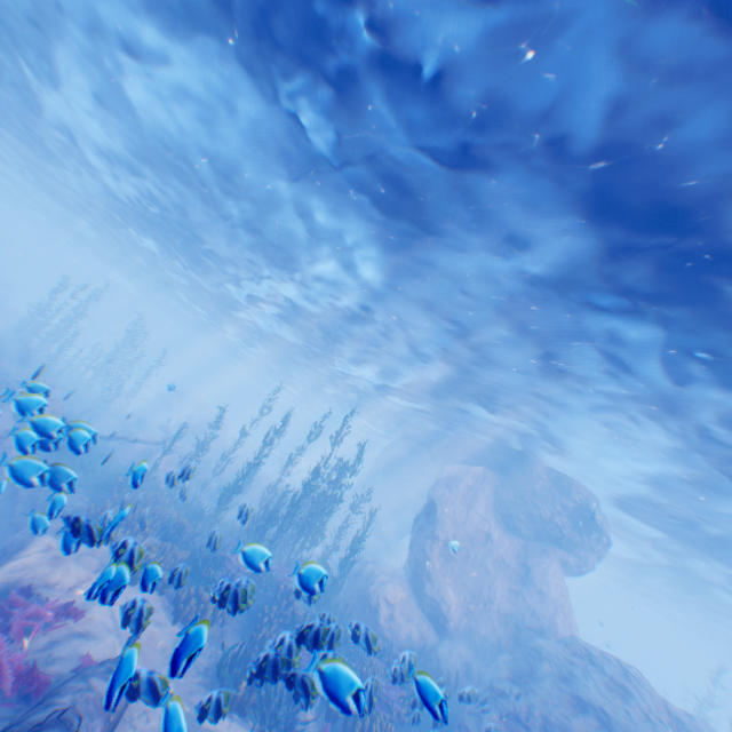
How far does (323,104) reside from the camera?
8.73m

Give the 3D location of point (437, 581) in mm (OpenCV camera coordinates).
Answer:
(3375, 10180, 17281)

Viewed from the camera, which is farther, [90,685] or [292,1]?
[292,1]

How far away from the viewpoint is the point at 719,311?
307 inches

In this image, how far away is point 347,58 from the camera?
749 cm

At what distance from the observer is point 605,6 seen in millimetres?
4969

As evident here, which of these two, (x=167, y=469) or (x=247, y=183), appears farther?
(x=167, y=469)

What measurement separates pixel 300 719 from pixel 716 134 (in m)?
14.7

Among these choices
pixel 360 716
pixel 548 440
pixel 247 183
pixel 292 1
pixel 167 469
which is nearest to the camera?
pixel 292 1

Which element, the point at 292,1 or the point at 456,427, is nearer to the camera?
the point at 292,1

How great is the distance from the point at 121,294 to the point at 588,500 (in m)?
76.6

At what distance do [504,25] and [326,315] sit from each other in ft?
50.9

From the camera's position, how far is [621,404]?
41.3ft

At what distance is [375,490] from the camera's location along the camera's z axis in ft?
117

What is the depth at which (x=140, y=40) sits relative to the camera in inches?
400

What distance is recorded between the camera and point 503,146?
730cm

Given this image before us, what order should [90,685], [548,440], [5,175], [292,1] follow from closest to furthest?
[90,685] < [292,1] < [548,440] < [5,175]

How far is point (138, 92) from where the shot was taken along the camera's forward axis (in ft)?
40.1

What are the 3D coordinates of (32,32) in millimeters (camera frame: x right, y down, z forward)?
(-11465, -11465, 12586)

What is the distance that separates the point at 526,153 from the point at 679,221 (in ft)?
10.0

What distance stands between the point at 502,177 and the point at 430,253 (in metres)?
3.54

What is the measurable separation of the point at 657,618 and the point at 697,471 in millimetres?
57201

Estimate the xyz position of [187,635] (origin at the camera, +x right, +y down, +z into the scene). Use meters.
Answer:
(-1.38, 2.08, 2.83)
